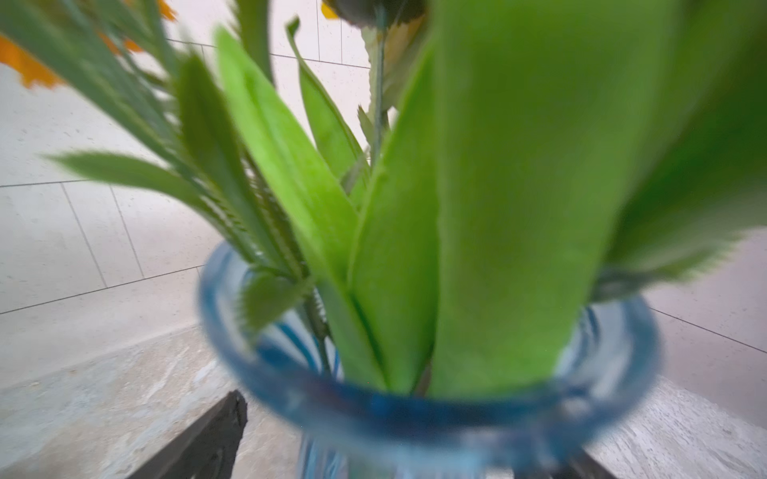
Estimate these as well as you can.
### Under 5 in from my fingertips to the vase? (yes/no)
Yes

